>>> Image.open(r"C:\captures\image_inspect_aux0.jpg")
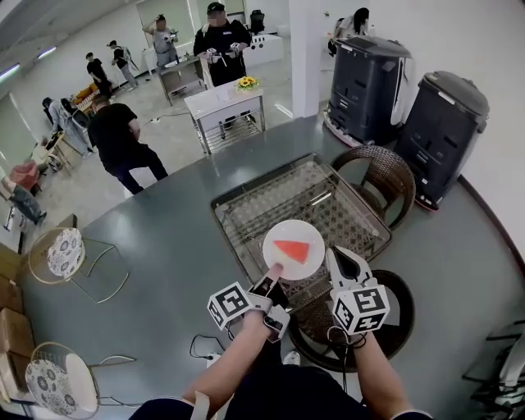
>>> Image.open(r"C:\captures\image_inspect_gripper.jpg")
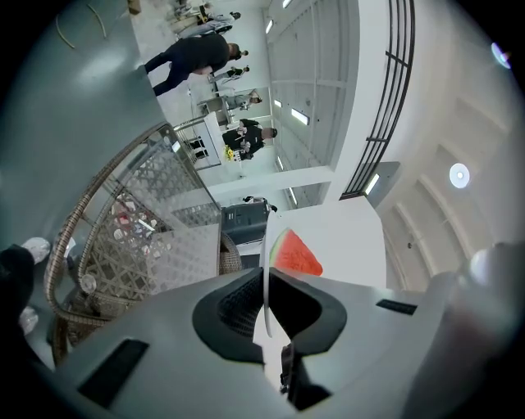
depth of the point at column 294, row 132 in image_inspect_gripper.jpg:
387 centimetres
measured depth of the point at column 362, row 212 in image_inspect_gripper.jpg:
251 centimetres
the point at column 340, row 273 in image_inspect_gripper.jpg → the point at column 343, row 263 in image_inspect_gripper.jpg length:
19 centimetres
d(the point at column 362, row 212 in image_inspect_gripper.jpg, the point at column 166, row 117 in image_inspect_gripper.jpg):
431 centimetres
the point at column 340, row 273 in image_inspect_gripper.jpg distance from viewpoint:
187 centimetres
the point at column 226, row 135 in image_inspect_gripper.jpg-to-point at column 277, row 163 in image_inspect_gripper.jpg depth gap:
372 centimetres
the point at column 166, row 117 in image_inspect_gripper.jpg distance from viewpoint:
137 centimetres
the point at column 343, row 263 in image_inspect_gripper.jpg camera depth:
196 centimetres
